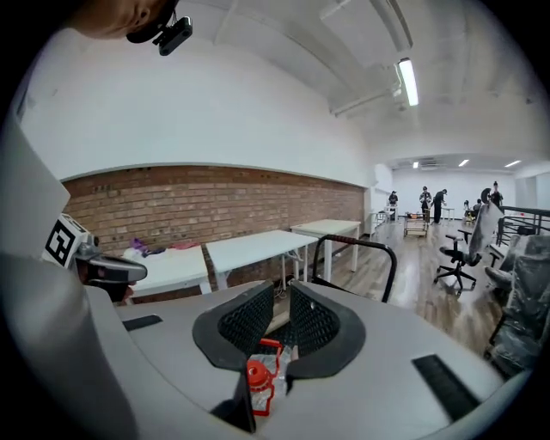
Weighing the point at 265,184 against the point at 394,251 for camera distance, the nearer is the point at 265,184.
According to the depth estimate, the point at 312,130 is 1.61 m from the camera.
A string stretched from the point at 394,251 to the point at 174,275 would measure 3.28 m.
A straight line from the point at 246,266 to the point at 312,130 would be 1.98 m long.
